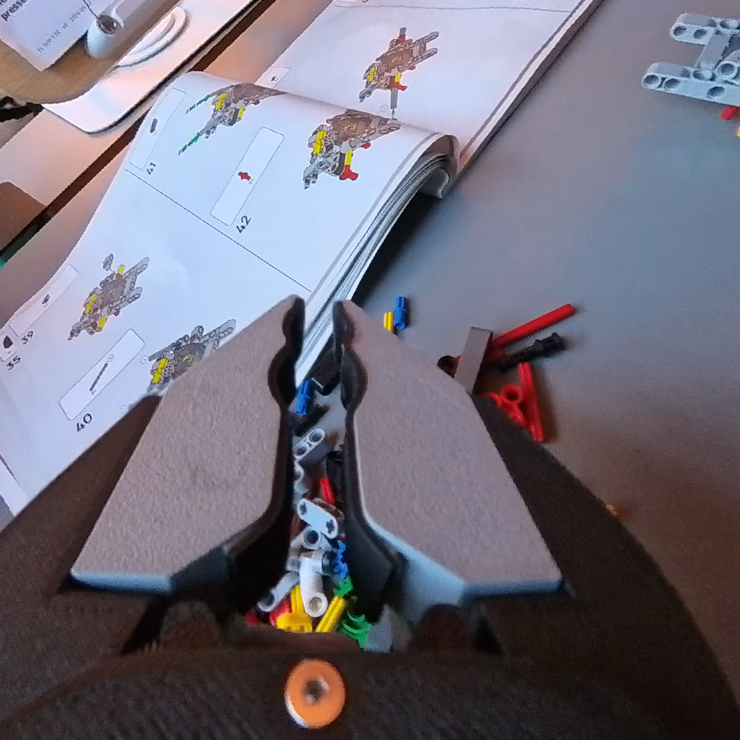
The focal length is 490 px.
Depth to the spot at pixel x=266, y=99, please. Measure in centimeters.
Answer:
27 cm
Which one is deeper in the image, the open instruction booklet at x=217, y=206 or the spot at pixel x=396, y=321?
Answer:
the open instruction booklet at x=217, y=206
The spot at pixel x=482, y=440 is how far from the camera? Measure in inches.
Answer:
3 in
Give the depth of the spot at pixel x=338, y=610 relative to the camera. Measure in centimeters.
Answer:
16 cm
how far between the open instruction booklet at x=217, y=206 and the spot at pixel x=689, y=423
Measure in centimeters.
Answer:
23 cm
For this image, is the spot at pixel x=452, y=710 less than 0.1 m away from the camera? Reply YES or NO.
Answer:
YES
